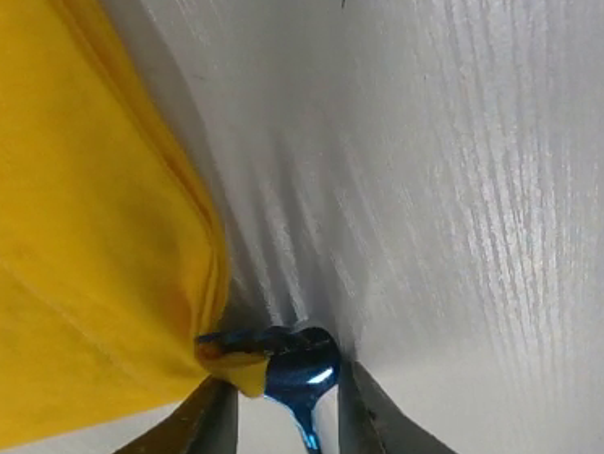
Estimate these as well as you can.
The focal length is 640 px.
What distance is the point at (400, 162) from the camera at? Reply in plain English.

Relative to the camera, the point at (400, 162) sits at a depth of 10 cm.

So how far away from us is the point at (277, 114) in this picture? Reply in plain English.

The point at (277, 114) appears at a camera distance of 10 cm.

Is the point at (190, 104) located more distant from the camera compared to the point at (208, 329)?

no

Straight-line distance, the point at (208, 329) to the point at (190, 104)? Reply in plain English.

A string stretched from the point at (208, 329) to the point at (190, 104) would measure 5 cm.

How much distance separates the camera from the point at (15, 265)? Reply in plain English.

In this image, the depth of the point at (15, 265) is roughly 11 cm.

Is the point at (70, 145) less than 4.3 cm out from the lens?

no

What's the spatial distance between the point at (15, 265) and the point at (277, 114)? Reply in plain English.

The segment joining the point at (15, 265) and the point at (277, 114) has a length of 6 cm.

